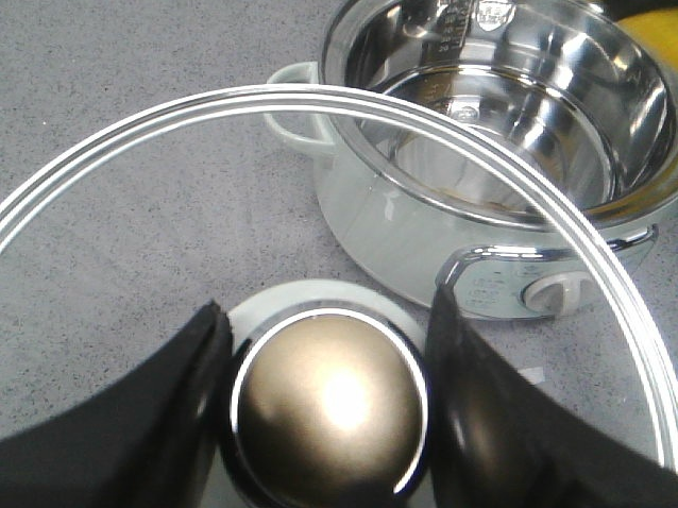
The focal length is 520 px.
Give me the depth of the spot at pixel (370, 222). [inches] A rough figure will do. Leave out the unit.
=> 12
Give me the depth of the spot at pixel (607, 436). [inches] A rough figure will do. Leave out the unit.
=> 3
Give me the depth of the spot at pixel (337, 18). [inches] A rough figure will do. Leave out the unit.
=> 13
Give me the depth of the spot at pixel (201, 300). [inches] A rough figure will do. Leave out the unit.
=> 15
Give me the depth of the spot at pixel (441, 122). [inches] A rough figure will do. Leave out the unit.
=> 7
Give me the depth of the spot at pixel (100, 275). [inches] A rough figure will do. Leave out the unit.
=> 16
